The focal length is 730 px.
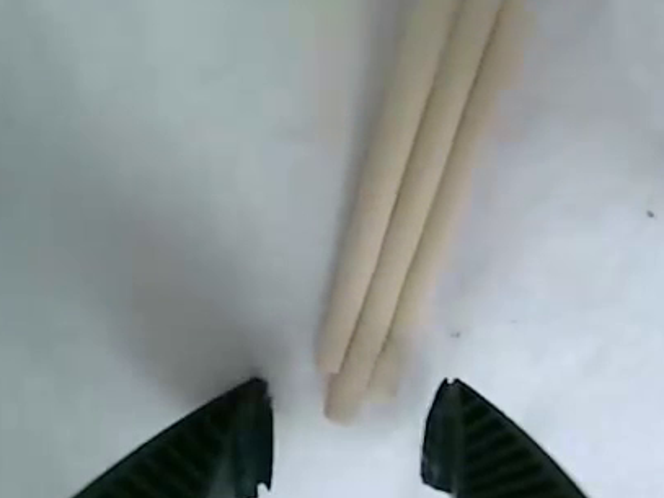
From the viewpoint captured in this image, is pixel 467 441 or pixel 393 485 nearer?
pixel 467 441

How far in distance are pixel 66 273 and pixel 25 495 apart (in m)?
0.052

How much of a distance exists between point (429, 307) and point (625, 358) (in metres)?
0.044

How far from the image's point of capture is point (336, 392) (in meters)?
0.152

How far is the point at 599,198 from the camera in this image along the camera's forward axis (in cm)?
14.4

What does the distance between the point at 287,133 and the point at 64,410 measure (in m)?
0.073

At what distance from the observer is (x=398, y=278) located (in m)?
0.146

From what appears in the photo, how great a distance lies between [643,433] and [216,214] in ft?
0.341

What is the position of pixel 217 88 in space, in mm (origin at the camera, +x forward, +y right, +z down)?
(132, -20, -28)

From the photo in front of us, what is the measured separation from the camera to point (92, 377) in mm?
147

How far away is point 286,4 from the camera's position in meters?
0.129

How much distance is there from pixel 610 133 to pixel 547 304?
3.5cm

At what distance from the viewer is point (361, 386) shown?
152 millimetres

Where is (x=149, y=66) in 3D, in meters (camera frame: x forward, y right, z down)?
(0.130, -0.032, -0.032)

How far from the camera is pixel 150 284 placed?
0.142 meters

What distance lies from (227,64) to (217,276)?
0.130ft

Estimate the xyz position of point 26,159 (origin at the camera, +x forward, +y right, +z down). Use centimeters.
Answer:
(13.3, -5.5, -1.6)

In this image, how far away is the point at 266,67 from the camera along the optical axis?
0.432ft

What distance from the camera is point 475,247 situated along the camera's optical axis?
0.145m

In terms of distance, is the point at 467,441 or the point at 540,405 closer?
the point at 467,441
